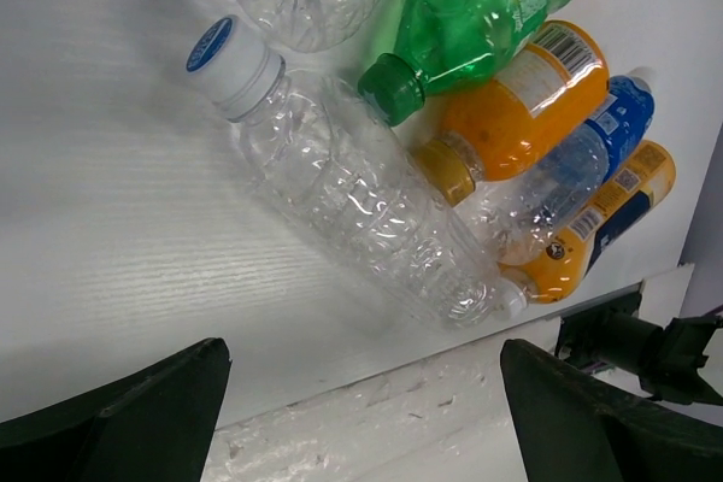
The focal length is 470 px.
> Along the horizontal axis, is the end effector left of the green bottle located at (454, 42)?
yes
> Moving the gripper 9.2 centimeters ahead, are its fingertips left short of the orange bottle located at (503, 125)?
yes
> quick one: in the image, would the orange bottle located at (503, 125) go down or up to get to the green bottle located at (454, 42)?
up
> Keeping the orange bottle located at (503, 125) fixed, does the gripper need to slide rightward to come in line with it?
yes
